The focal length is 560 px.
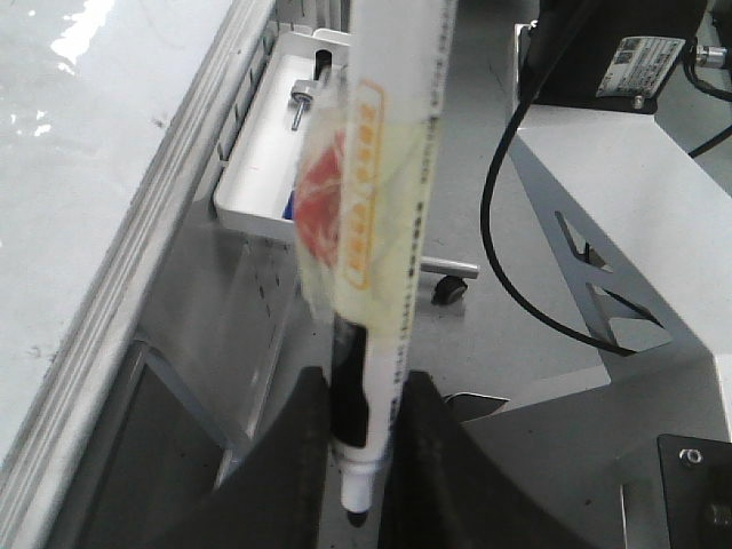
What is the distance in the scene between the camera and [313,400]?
0.098m

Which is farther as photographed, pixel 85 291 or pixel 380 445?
pixel 85 291

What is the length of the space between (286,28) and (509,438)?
517mm

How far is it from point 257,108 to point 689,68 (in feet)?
1.052

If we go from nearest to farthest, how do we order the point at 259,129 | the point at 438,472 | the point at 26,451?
the point at 438,472 → the point at 26,451 → the point at 259,129

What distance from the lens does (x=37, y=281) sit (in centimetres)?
19.4

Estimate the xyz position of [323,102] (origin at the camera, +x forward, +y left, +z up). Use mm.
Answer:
(97, 8, 26)

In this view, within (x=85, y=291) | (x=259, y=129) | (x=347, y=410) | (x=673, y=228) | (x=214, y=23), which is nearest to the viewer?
(x=347, y=410)

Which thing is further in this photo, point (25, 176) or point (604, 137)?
point (604, 137)

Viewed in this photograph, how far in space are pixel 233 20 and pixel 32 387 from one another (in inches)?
7.84

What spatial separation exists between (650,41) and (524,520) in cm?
35.8

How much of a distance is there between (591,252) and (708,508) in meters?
0.208

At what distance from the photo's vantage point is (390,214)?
0.083 metres

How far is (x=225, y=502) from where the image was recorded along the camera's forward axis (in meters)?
0.070

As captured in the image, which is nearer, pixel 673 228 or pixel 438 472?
pixel 438 472

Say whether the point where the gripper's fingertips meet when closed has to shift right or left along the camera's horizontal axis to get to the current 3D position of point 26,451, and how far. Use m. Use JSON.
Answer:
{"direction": "left", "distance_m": 0.108}

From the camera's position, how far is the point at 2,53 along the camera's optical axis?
0.672ft

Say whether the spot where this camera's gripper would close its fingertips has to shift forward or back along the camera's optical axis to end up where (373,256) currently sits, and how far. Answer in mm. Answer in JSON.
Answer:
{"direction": "back", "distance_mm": 29}

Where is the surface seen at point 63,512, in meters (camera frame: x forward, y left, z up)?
(0.189, 0.101, -0.087)

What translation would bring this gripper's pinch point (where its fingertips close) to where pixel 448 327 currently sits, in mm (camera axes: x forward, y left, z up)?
(1000, -163, -117)

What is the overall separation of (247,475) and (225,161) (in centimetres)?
36.9

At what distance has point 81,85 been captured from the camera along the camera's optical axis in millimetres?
223

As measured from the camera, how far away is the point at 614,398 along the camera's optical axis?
0.504 meters

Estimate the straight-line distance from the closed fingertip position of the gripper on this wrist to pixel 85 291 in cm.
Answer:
13.5

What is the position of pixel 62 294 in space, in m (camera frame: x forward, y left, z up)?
(0.199, 0.106, -0.015)

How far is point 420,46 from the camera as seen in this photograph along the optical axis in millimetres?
71

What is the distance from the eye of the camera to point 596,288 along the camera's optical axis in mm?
468
